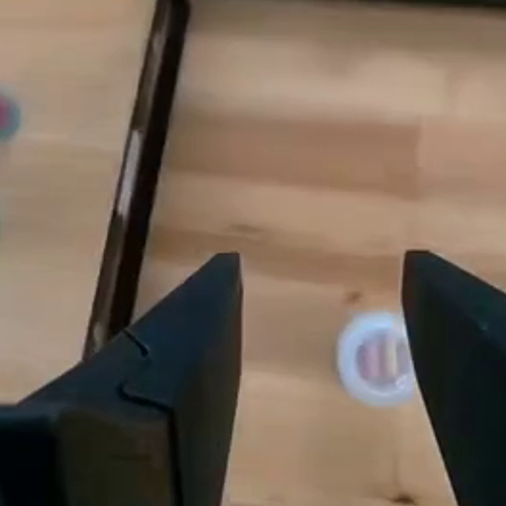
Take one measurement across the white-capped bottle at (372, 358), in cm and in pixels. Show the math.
Physical span ≈ 4.2 cm
Edges: (365, 313), (381, 406)
Span in pixels = sqrt((381 - 365)^2 + (406 - 313)^2) = 94 px
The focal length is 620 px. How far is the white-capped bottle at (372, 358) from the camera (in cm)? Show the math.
Distance from the camera = focal length * physical span / span in pixels = 620 * 4.2 / 94 = 27.7 cm
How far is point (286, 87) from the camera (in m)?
0.32
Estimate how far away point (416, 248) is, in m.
0.29
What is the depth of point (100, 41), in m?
0.28
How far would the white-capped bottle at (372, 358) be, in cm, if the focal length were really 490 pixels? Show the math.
Distance from the camera = focal length * physical span / span in pixels = 490 * 4.2 / 94 = 21.9 cm
